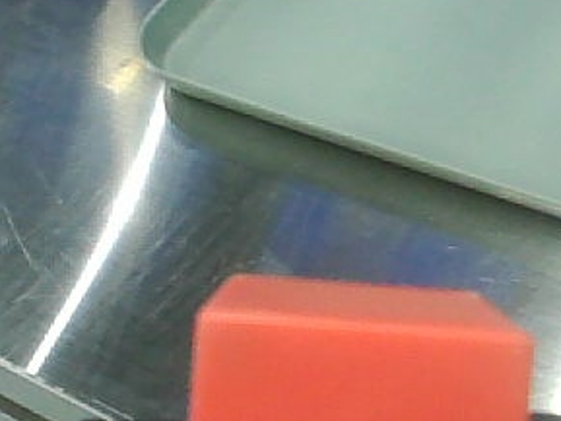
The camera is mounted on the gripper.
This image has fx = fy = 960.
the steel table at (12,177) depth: 41.6cm.
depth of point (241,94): 41.4cm.
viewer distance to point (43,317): 36.8cm.
